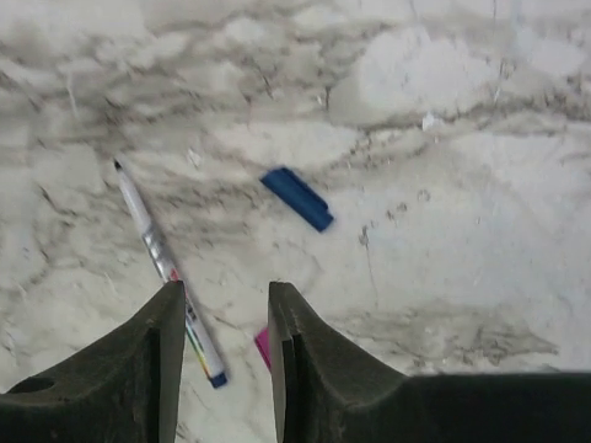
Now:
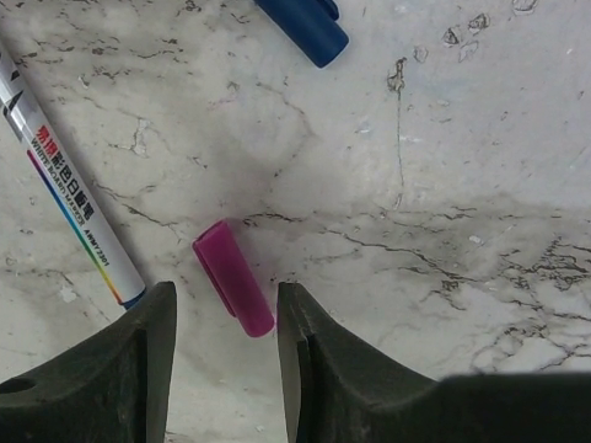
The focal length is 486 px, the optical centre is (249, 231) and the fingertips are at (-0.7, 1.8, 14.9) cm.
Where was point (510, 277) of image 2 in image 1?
[457, 356]
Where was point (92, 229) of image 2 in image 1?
[195, 328]
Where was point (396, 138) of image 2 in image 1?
[369, 270]
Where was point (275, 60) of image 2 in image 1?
[297, 231]
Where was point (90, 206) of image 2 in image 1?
[195, 315]
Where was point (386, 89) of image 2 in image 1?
[359, 243]
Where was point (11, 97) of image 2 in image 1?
[158, 255]
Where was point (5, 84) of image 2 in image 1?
[156, 248]
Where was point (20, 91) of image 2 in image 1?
[162, 252]
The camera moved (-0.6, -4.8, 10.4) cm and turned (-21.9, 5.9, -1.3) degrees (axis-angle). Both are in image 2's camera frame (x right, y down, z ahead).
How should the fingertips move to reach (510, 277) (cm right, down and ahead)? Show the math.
Same point in image 1: (457, 356)
Lens distortion: small
Without the rotation = (457, 356) rotated by (21.9, -5.9, 1.3) degrees = (395, 170)
Disparity in x = 395 − 510 = -115 px
Pixels from centre = 395 − 249 = 146 px
Depth = (focal length × move right − pixels from centre × move ahead) ÷ disparity = (486 × (-0.6) − 146 × 10.4) ÷ (-115) = (-291.6 − 1518.4) ÷ (-115) = -1810 ÷ (-115) = 15.7 cm
Right of the camera = (x − centre x) × depth ÷ focal length = (510 − 249) × 15.7 ÷ 486 = 8.4 cm
Down from the camera = (y − centre y) × depth ÷ focal length = (277 − 231) × 15.7 ÷ 486 = 1.5 cm
From the fingertips = (right, down, depth) − fingertips = (8.4, 1.5, 15.7) − (-0.7, 1.8, 14.9) = (9.1, -0.3, 0.8) cm
Between the fingers? no
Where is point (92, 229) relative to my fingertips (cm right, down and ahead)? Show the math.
Same point in image 1: (195, 328)
Lens distortion: small
Without the rotation = (195, 328) rotated by (21.9, -5.9, 1.3) degrees = (143, 138)
Disparity in y = 138 − 229 = -91 px
Pixels from centre = 138 − 231 = -93 px
Depth = (focal length × move down − pixels from centre × move ahead) ÷ disparity = (486 × (-4.8) − (-93) × 10.4) ÷ (-91) = (-2332.8 − (-967.2)) ÷ (-91) = -1365.6 ÷ (-91) = 15.0 cm
Right of the camera = (x − centre x) × depth ÷ focal length = (92 − 249) × 15.0 ÷ 486 = -4.8 cm
Down from the camera = (y − centre y) × depth ÷ focal length = (229 − 231) × 15.0 ÷ 486 = -0.1 cm
From the fingertips = (right, down, depth) − fingertips = (-4.8, -0.1, 15.0) − (-0.7, 1.8, 14.9) = (-4.1, -1.9, 0.1) cm
Between the fingers? maybe
